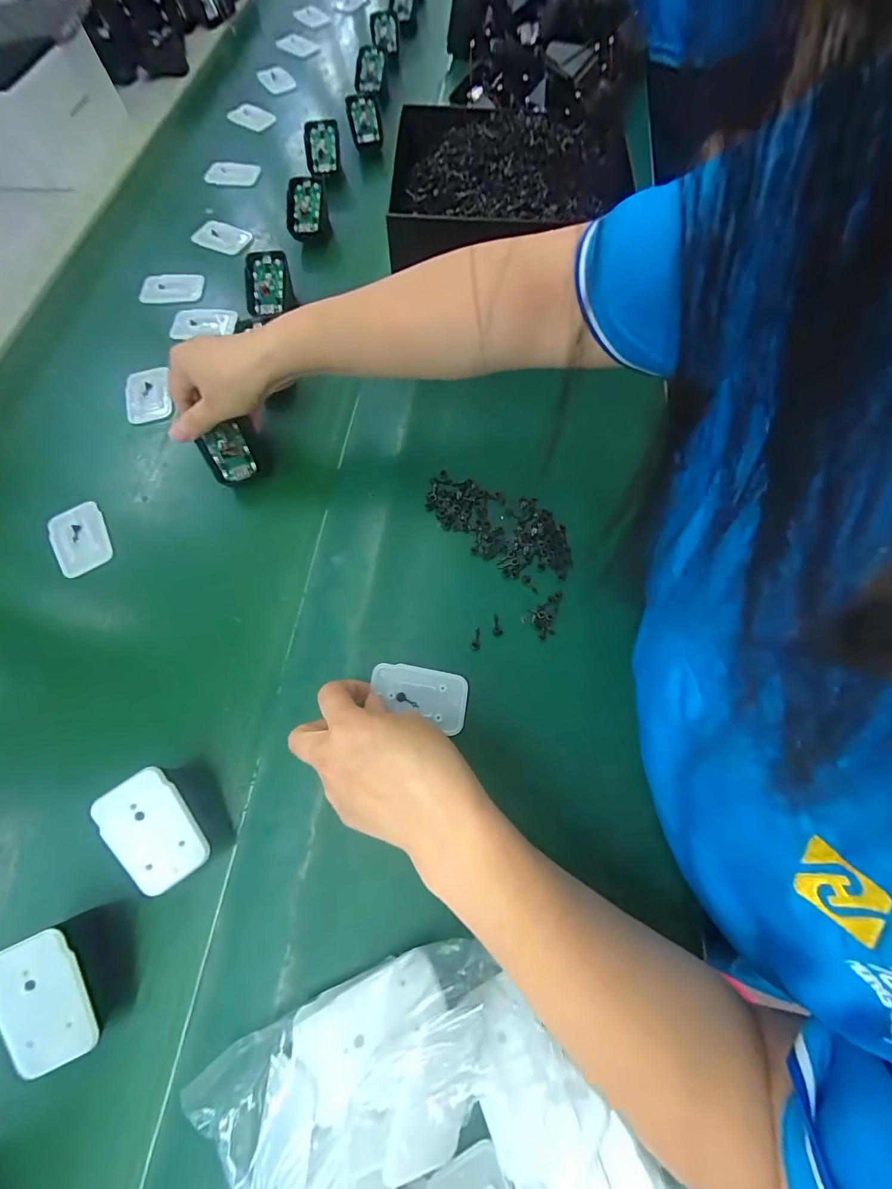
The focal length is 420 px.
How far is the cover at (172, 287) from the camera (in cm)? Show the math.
Opposite edges: (140, 289), (204, 289)
Real size ~ 7.3 cm
Apparent size = 204 - 140 = 64 px
Depth = focal length * real size / apparent size = 420 * 7.3 / 64 = 47.9 cm
